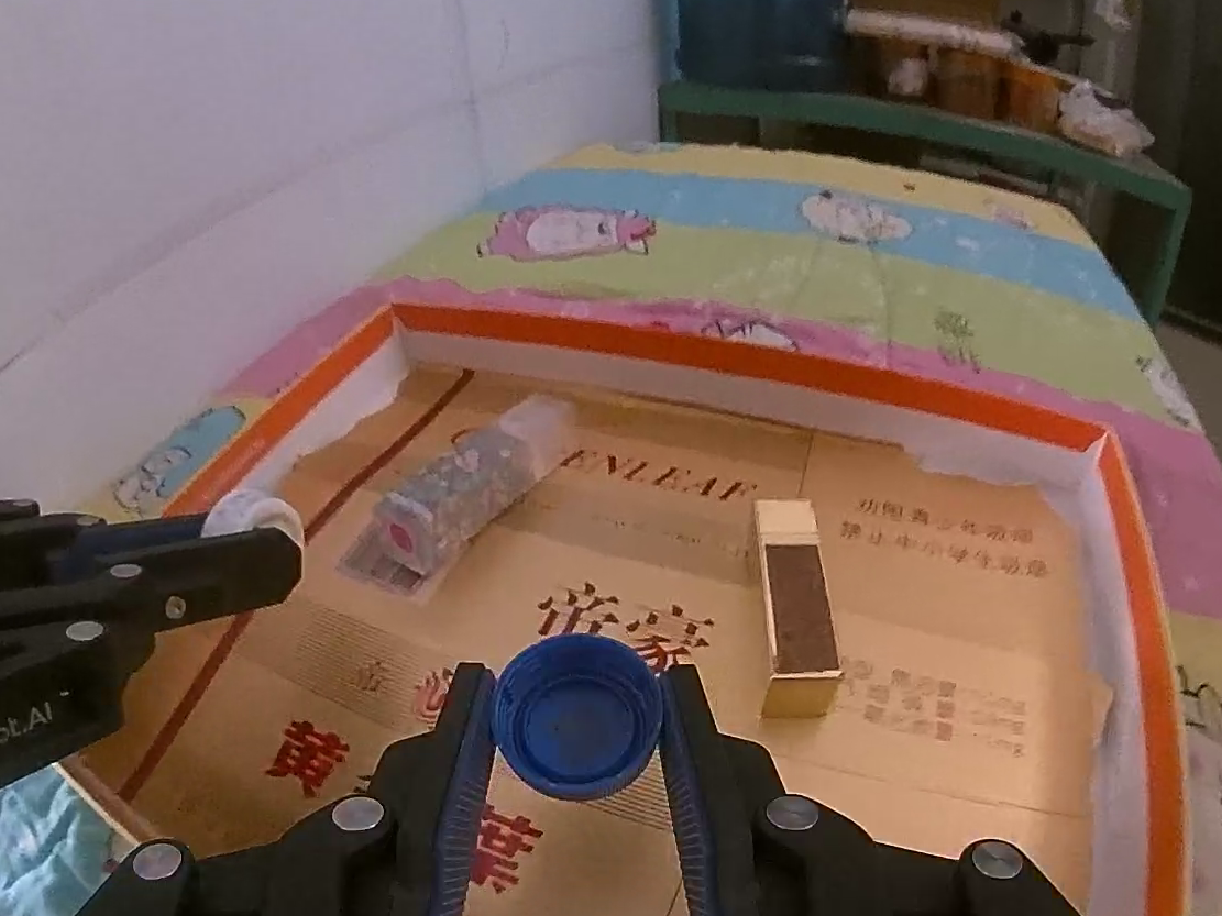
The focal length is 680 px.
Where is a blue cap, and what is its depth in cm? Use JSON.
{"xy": [579, 720], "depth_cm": 11.9}
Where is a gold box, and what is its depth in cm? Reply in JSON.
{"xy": [799, 610], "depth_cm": 15.9}
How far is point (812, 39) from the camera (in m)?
0.757
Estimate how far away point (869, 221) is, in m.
0.416
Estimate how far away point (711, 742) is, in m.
0.092
